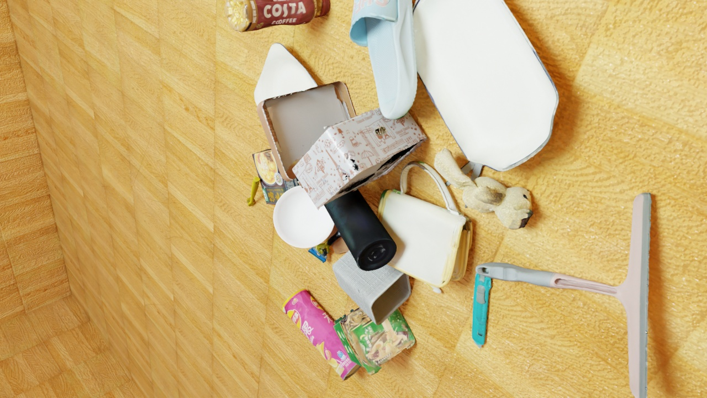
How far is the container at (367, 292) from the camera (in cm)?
91.2
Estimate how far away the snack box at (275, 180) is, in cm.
104.9
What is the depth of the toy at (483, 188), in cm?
70.1
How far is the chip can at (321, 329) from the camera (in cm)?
111.3
